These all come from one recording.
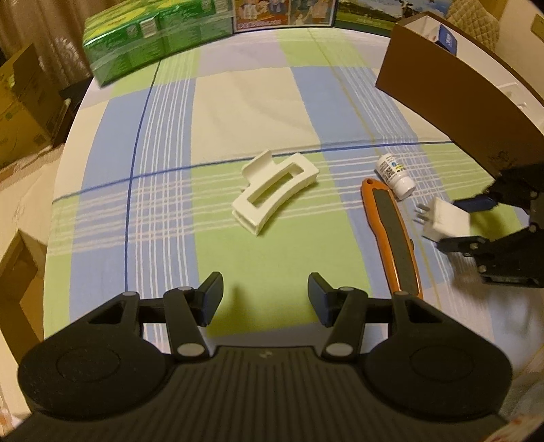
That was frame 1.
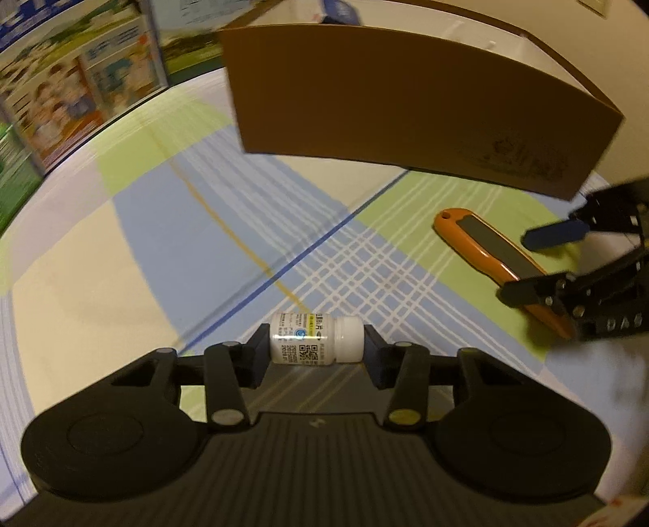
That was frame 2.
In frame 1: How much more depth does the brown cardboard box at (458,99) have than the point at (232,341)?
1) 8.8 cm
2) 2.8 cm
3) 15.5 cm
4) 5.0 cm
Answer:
4
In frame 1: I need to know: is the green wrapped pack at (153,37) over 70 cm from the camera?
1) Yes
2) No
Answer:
2
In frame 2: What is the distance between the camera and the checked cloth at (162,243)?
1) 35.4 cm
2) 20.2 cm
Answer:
2
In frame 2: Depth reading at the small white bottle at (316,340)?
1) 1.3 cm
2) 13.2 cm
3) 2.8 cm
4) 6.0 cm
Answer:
2
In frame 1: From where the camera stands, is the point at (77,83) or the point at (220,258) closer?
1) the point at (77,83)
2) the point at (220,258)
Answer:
2
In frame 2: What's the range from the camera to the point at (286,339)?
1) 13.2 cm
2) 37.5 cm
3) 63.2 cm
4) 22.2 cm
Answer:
1
